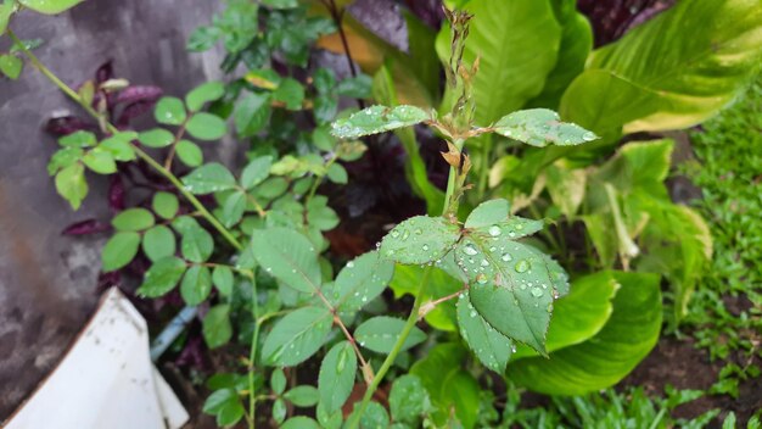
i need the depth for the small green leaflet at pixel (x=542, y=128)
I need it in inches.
around 14.3 in
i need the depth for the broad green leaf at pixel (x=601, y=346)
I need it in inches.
around 24.3 in
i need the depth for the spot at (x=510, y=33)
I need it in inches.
around 25.1 in
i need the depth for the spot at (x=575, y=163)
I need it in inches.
around 29.2 in
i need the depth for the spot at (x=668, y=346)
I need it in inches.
around 28.9 in
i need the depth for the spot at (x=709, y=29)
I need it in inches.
around 23.6 in
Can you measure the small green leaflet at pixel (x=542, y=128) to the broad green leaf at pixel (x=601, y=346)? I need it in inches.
around 11.6 in
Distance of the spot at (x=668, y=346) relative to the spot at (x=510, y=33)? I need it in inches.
around 11.4 in
